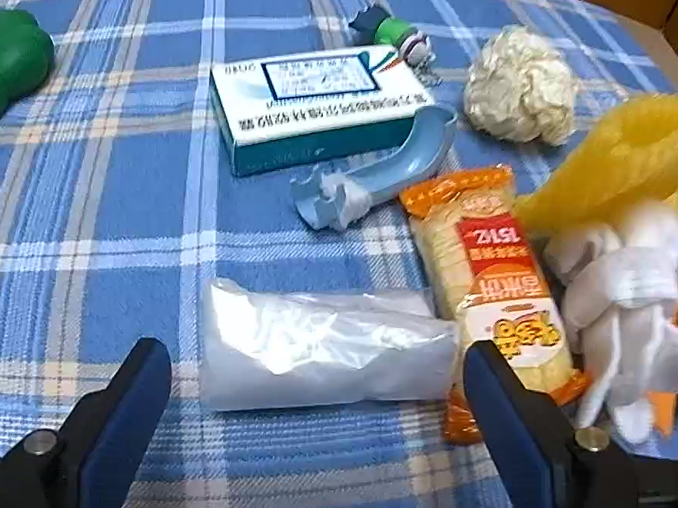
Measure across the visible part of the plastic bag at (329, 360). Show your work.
Physical size ≈ 3.2 cm
Endpoints: (328, 404), (331, 293)
Size in the image = √((331 − 328)² + (404 − 293)²) = 111 px
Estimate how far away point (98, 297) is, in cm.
14.9
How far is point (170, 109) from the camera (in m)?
0.21
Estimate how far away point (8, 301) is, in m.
0.14
